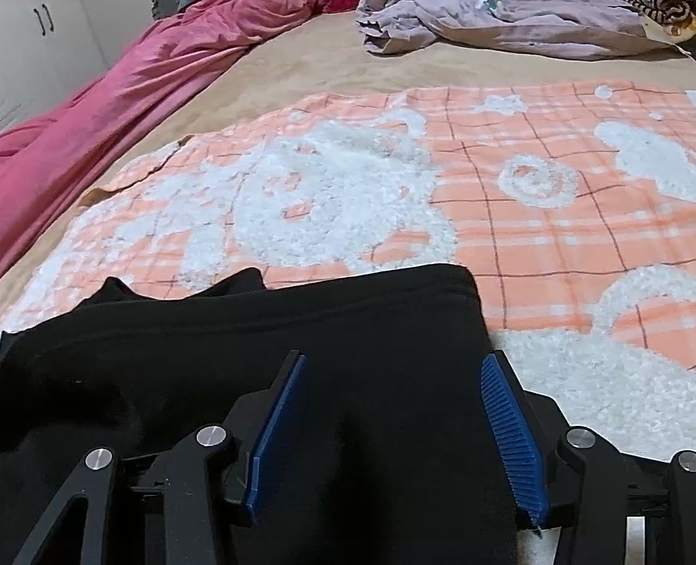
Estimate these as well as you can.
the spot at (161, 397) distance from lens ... 18.3 centimeters
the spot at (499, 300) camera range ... 21.0 centimeters
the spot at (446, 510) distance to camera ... 12.6 centimeters
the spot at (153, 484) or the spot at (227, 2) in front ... the spot at (153, 484)
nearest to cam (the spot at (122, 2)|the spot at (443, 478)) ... the spot at (443, 478)
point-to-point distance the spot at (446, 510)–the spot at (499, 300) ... 12.2 centimeters
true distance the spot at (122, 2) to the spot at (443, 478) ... 288.5 centimeters
